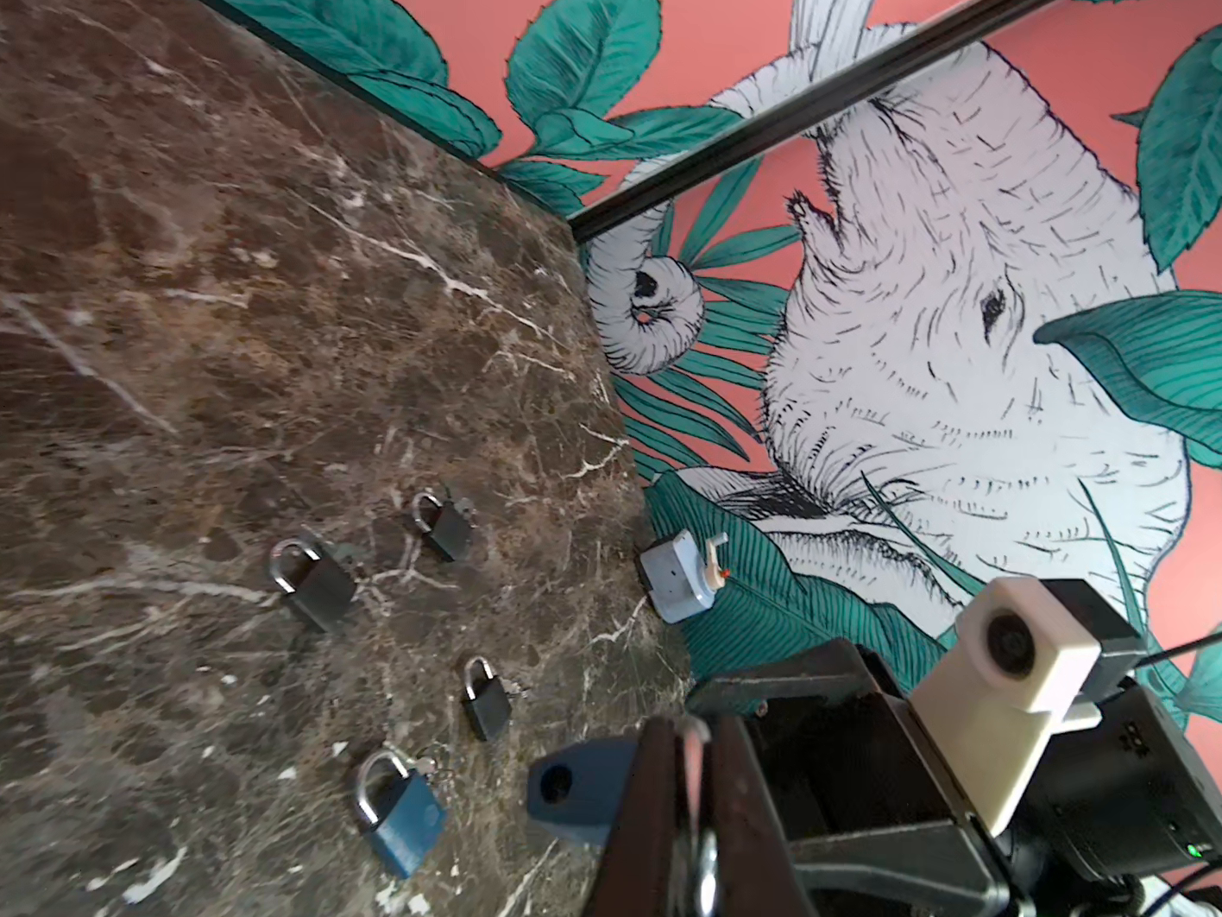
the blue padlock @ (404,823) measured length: 0.061 meters
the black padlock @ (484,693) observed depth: 0.410 meters
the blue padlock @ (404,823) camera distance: 0.326 meters
